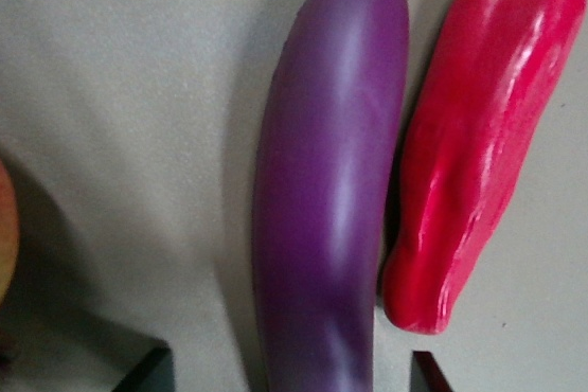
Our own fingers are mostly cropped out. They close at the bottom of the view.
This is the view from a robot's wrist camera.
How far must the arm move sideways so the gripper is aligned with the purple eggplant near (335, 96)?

Right by 15mm

